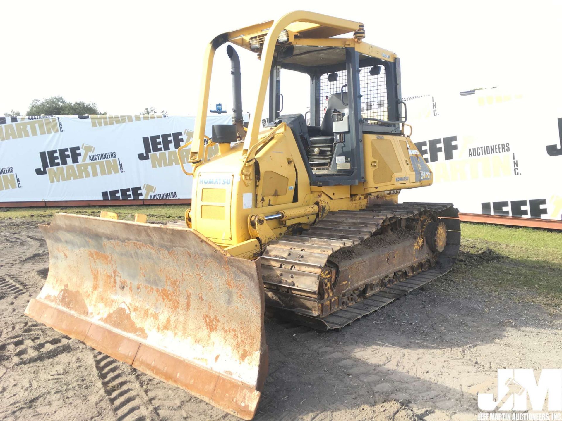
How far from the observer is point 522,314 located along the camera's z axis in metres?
4.91

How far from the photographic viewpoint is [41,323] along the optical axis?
15.7ft

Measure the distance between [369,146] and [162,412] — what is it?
3.83m

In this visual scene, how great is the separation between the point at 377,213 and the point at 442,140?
735cm

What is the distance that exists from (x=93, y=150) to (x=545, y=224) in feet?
45.5

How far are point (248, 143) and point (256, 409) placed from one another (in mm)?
2480

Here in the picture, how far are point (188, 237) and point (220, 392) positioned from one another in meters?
1.21

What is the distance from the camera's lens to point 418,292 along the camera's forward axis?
5.75m

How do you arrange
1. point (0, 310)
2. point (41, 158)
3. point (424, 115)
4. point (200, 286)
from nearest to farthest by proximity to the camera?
point (200, 286) → point (0, 310) → point (424, 115) → point (41, 158)

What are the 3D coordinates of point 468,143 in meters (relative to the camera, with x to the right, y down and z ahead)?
(4.75, -1.70, 11.14)

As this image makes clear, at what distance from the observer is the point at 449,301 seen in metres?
5.38

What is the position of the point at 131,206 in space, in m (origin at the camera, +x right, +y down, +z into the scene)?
(-5.17, -0.14, 15.23)

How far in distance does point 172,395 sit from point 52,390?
38.5 inches

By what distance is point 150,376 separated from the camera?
3.60 metres

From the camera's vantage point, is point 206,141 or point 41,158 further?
point 41,158

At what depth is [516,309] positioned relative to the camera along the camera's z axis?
200 inches

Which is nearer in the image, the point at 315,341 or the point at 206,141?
the point at 315,341

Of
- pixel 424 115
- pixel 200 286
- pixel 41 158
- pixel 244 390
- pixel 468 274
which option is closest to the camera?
pixel 244 390

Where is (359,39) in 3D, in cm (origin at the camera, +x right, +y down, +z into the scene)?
(94, -204, 526)

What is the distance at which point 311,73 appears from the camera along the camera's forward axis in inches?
256

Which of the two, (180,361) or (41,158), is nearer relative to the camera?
(180,361)

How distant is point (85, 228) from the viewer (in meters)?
4.58

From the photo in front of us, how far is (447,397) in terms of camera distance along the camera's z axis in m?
3.23
